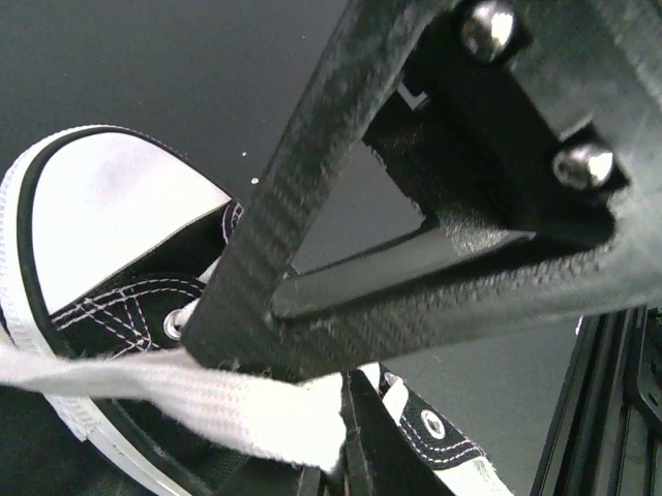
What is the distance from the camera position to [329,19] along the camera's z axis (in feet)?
1.09

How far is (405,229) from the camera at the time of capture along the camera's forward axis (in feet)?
0.87

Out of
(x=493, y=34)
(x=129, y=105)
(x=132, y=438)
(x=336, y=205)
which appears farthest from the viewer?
(x=336, y=205)

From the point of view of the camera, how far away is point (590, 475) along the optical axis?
0.816ft

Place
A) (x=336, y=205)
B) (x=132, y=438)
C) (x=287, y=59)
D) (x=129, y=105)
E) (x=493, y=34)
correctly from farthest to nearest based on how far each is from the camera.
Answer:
(x=287, y=59) → (x=336, y=205) → (x=129, y=105) → (x=132, y=438) → (x=493, y=34)

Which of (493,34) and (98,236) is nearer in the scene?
(493,34)

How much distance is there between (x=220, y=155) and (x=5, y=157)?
90 millimetres

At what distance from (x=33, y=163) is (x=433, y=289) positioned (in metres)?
0.13

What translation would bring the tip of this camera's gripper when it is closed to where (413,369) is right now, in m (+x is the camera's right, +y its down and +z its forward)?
(0.042, 0.029, 0.119)

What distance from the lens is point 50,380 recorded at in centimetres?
10.1

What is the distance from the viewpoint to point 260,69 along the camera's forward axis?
0.26 meters

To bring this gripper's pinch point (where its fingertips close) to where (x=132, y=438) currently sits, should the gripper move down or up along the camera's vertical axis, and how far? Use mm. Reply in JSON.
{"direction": "down", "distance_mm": 21}

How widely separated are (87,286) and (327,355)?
8.8cm

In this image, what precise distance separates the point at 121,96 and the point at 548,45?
0.20 meters

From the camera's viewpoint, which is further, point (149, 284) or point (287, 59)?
point (287, 59)

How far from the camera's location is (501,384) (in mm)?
244

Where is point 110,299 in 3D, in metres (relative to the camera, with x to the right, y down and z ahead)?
(-0.065, 0.014, 0.118)

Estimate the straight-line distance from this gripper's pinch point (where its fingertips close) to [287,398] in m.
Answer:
0.03

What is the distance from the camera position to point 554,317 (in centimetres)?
5.6

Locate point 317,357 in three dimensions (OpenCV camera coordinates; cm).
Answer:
(-0.2, 1.7, 6.5)

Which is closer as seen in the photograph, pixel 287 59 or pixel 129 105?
pixel 129 105

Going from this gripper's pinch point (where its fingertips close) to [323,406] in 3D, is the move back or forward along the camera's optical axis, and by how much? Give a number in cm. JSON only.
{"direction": "back", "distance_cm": 2.5}

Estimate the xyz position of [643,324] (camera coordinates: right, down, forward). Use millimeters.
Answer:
(273, 65, 351)

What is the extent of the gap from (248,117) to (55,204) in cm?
13.5

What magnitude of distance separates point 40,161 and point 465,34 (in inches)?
5.05

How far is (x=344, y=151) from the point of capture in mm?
56

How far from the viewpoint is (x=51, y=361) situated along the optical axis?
0.11m
